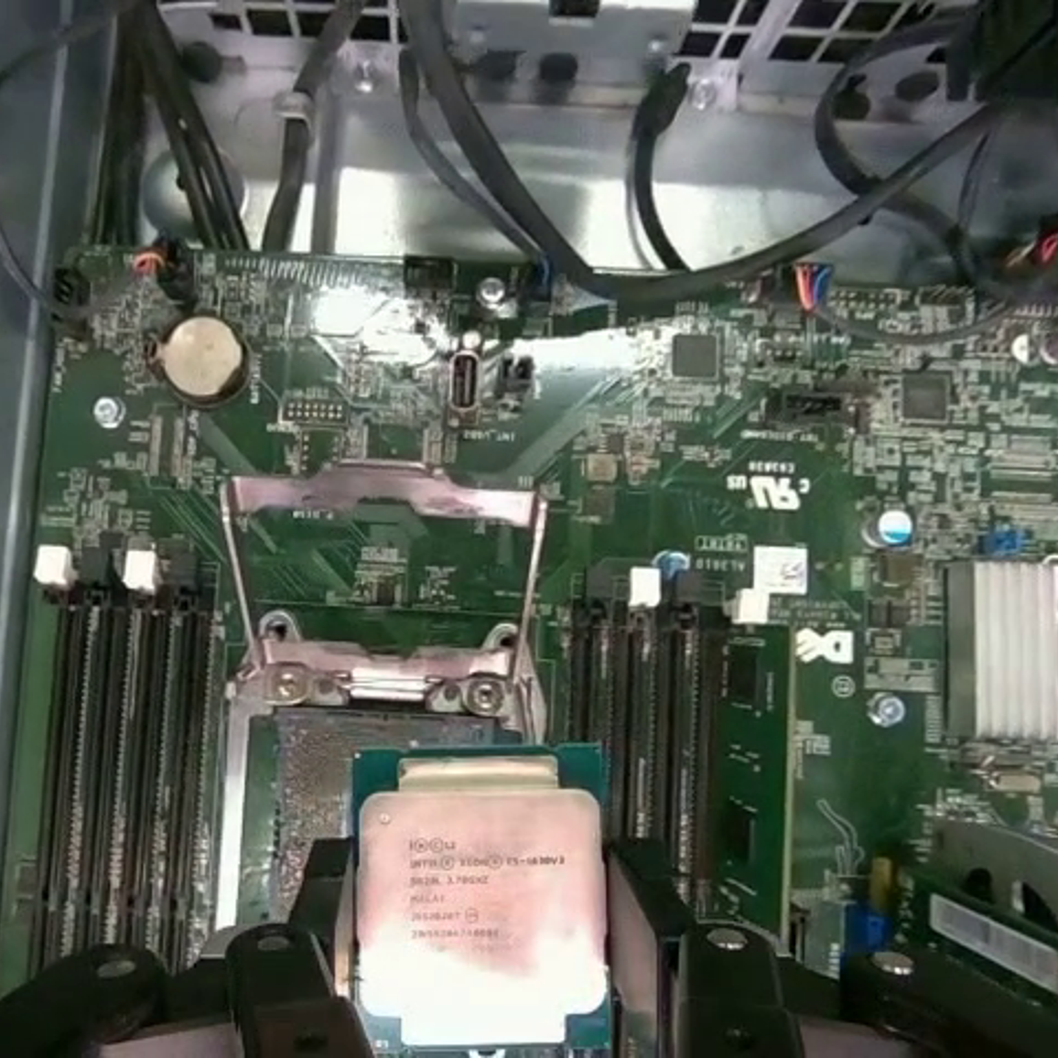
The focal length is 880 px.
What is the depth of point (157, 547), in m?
0.217
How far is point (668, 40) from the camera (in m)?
0.150
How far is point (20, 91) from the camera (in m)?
0.204
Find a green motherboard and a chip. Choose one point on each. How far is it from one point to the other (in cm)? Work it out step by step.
Green motherboard: pixel (799, 474), depth ~ 21.8 cm
Chip: pixel (691, 351), depth ~ 22.1 cm
Offset across the image ~ 4.1 cm
Depth offset = 22.1 - 21.8 = 0.3 cm
Distance = sqrt(offset across the image**2 + depth offset**2) = sqrt(4.1**2 + 0.3**2) = 4.1 cm
